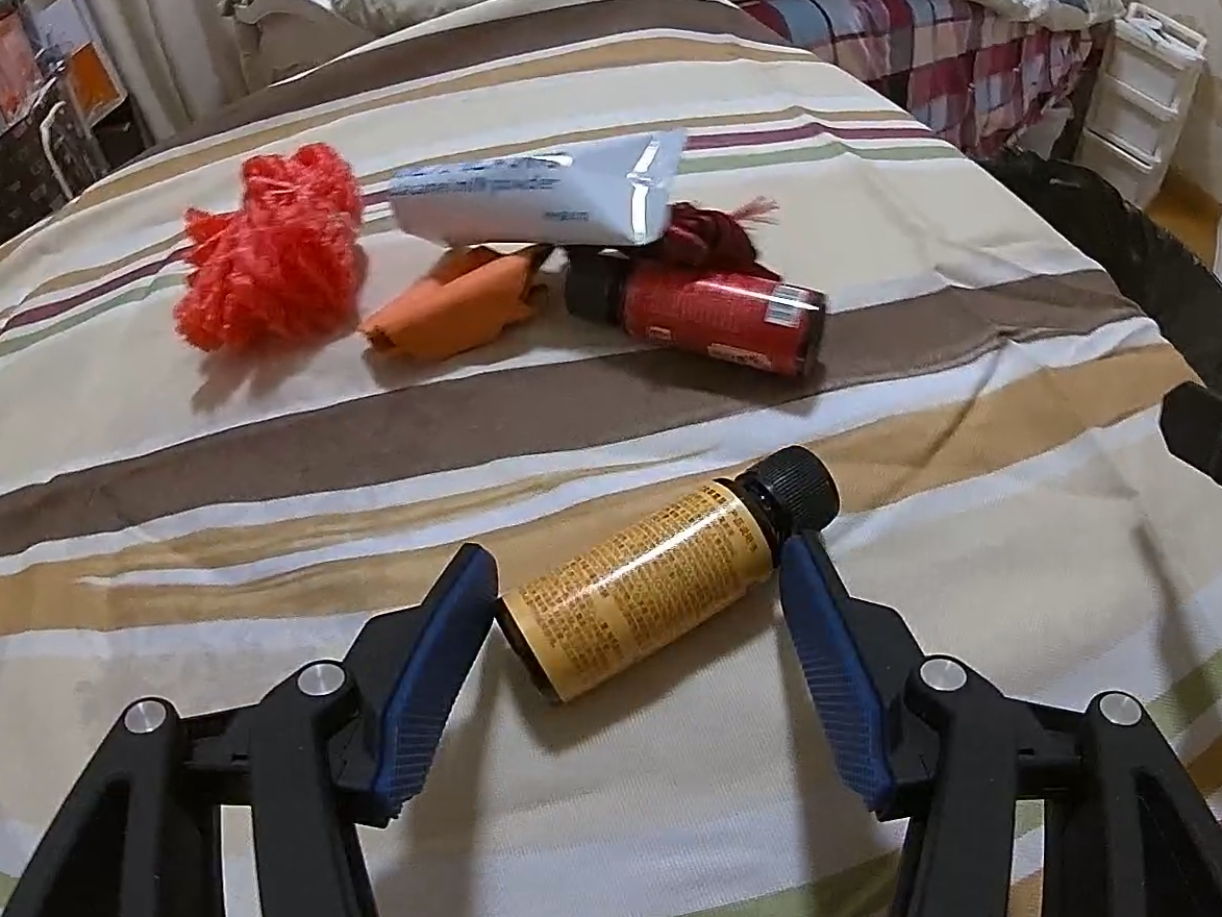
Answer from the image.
Is the yellow bottle at (664, 591)'s width under 1cm? Nope.
What is the distance between the camera and the white pouch at (538, 199)? ~16.7cm.
I want to know how far the red bottle at (709, 319) is from the orange scrap at (449, 310). ~7.1cm.
Of the yellow bottle at (664, 591) and the orange scrap at (449, 310), which sits deeper in the scene? The orange scrap.
